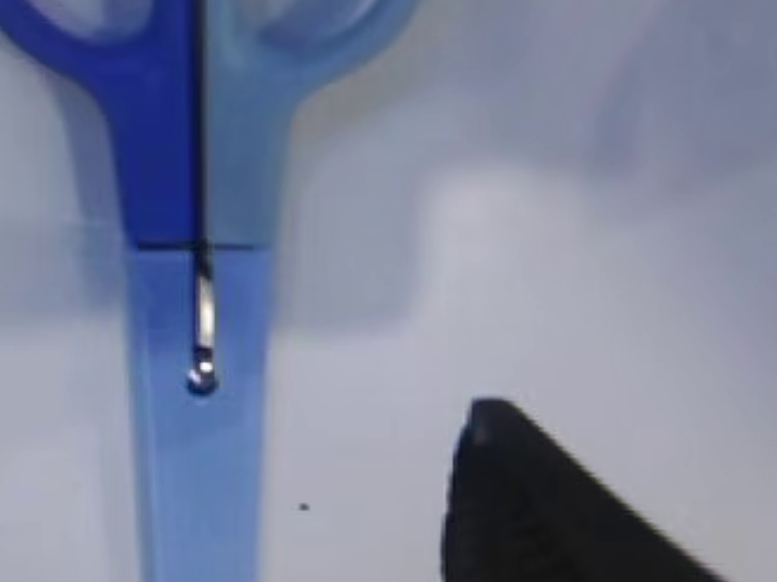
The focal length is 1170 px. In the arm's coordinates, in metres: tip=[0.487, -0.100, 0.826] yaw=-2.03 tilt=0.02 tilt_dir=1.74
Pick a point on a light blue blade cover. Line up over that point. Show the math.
Light blue blade cover: at (201, 523)
Spot straight below the gripper: (207, 302)
Error right in the picture ~ -0.001 m
Error up in the picture ~ -0.033 m
Picture right, in the arm's axes = (cos(yaw), sin(yaw)) = (cos(-2.03), sin(-2.03)) = (-0.443, -0.896)
Picture up, in the arm's axes = (-sin(yaw), cos(yaw)) = (0.896, -0.443)
Move = error right * picture right + error up * picture up = -0.001 * (-0.443, -0.896) + (-0.033) * (0.896, -0.443) = (-0.029, 0.016) m
Goal = tip + move = (0.487, -0.100) + (-0.029, 0.016) = (0.458, -0.084) m
Distance to move = sqrt((-0.029)**2 + 0.016**2) = 0.033 m
Lined up to begin with (within 0.02 m)? 0.033 >= 0.02, so no
